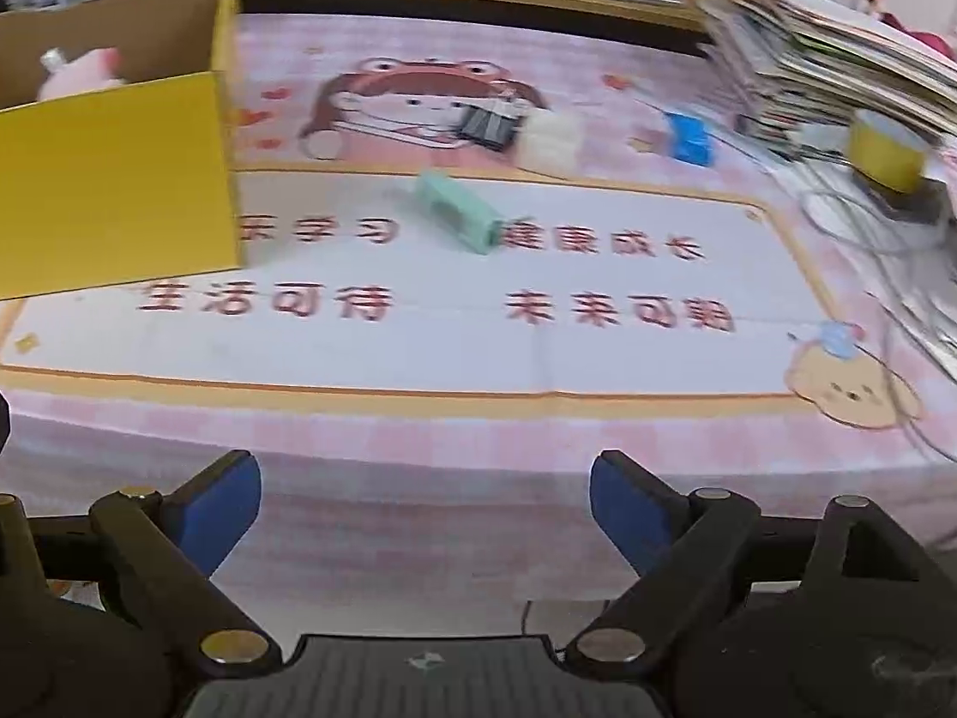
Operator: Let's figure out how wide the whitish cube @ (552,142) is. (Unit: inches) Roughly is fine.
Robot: Roughly 2 in
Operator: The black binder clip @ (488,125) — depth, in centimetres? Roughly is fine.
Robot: Roughly 48 cm
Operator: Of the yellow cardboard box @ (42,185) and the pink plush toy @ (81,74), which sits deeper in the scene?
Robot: The pink plush toy
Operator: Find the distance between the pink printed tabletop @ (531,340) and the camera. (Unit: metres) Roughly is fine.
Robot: Roughly 0.34 m
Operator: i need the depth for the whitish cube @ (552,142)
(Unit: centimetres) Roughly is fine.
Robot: Roughly 44 cm
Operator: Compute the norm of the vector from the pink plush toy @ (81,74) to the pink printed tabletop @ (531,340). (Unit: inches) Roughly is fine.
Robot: Roughly 14 in
